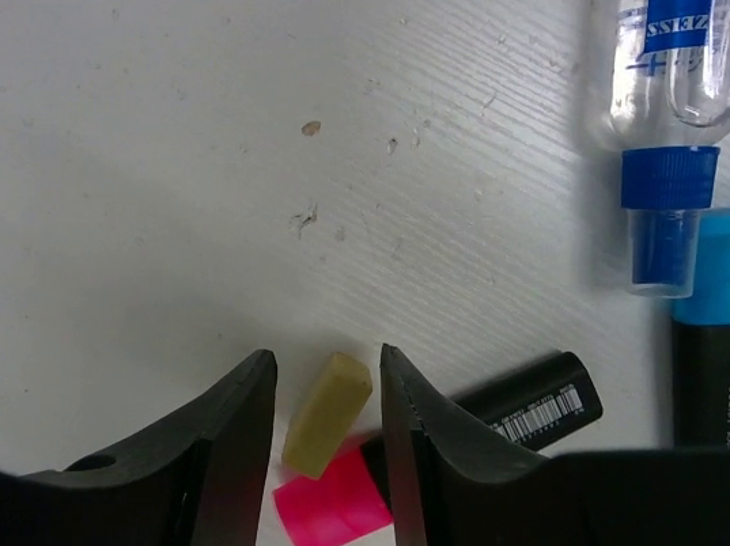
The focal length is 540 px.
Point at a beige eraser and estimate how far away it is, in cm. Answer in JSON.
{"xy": [326, 416], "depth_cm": 15.3}
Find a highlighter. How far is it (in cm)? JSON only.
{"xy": [324, 515], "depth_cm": 16.4}
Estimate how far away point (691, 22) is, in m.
0.127
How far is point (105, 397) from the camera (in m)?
0.172
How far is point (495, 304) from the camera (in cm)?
16.8
